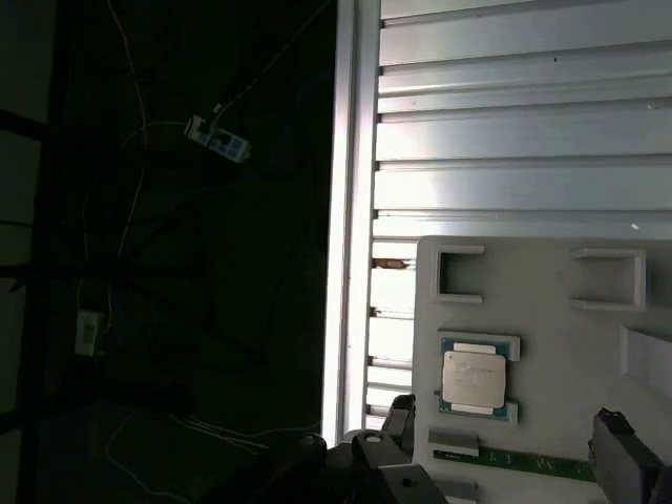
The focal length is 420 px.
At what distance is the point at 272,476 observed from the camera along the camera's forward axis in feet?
0.325

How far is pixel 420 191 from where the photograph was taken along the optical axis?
323 millimetres

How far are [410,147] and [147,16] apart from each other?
1444mm

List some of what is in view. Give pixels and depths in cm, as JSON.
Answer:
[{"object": "long thin green memory stick", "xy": [525, 462], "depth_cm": 28.2}, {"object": "cpu", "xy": [473, 379], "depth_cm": 29.3}]

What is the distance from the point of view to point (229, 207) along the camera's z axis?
1.260 m

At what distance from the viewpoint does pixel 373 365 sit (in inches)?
13.11

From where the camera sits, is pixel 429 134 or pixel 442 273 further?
pixel 429 134

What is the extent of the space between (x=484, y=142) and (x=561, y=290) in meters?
0.120

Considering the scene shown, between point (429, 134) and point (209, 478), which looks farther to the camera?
point (209, 478)

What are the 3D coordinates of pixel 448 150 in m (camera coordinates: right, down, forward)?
(0.088, -0.084, 0.317)

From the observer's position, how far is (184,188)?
1.310m

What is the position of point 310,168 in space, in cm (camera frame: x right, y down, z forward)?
(-6.7, -26.0, 118.6)

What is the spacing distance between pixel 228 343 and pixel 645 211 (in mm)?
1142

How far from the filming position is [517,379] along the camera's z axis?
0.294 m

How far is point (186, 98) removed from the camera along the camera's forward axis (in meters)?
1.311

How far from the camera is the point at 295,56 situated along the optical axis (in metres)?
1.202

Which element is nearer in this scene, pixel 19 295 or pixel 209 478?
pixel 209 478

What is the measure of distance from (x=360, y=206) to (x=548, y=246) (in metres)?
0.141
